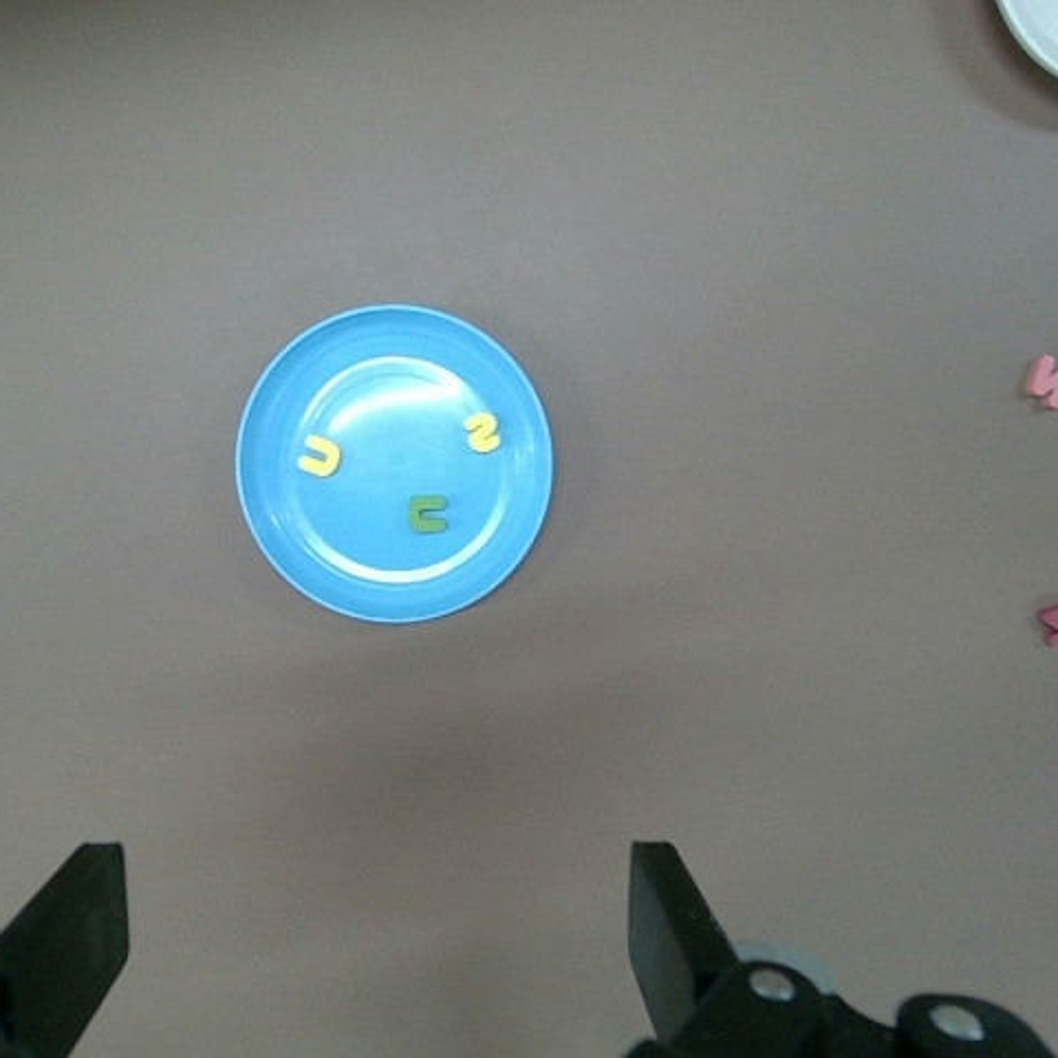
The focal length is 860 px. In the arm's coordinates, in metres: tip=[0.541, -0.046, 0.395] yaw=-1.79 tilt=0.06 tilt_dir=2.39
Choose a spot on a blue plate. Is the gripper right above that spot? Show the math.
Blue plate: at (395, 472)
Where the gripper would land: (438, 548)
Offset right in the picture: about -0.026 m
Offset up in the picture: about 0.049 m
Picture right, in the arm's axes = (cos(yaw), sin(yaw)) = (cos(-1.79), sin(-1.79)) = (-0.217, -0.976)
Picture up, in the arm's axes = (-sin(yaw), cos(yaw)) = (0.976, -0.217)
Move = offset right * picture right + offset up * picture up = -0.026 * (-0.217, -0.976) + 0.049 * (0.976, -0.217) = (0.053, 0.015) m
Goal = tip + move = (0.541, -0.046) + (0.053, 0.015) = (0.594, -0.031) m
Length of the move = sqrt(0.053^2 + 0.015^2) = 0.055 m
Lined up (within 0.02 m)? 0.055 >= 0.02, so no
